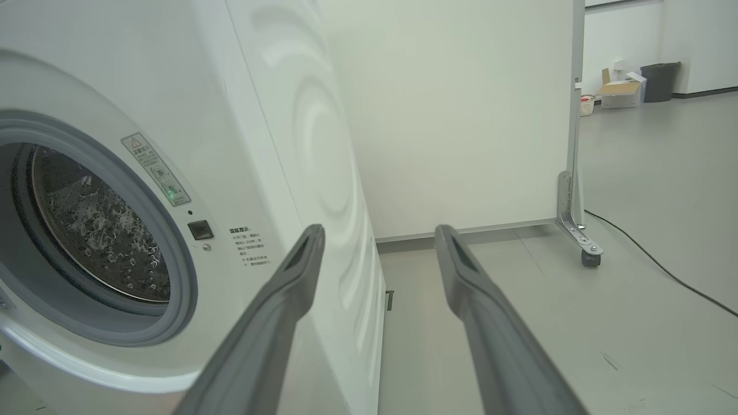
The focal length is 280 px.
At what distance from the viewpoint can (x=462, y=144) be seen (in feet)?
2.665

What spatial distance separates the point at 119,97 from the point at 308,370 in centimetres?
33.8

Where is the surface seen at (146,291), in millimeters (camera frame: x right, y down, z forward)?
(-380, 103, 478)

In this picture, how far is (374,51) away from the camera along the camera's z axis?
73.5cm

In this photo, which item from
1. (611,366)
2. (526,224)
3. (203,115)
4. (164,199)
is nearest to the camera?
(203,115)

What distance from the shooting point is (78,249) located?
430mm

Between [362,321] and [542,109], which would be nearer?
[362,321]

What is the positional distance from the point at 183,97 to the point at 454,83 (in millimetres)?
706

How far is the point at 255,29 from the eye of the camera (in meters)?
0.273

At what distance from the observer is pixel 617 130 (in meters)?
1.911

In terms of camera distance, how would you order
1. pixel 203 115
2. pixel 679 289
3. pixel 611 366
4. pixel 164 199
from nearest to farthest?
1. pixel 203 115
2. pixel 164 199
3. pixel 611 366
4. pixel 679 289

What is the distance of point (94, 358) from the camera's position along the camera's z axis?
0.418 metres

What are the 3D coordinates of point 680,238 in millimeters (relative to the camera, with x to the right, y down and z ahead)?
(884, 22, 756)

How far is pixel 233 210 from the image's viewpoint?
0.858 feet

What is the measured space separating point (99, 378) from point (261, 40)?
1.758 ft

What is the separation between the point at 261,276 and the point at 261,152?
0.123 metres

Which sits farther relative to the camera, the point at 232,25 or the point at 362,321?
the point at 362,321

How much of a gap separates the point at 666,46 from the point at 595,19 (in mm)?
840

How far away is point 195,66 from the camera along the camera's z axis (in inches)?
8.37

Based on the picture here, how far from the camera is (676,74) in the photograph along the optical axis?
282.6 centimetres

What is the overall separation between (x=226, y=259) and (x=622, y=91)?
4.323 m

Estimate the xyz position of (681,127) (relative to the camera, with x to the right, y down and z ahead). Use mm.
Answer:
(2049, -681, 1730)

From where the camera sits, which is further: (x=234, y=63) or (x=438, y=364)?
(x=438, y=364)
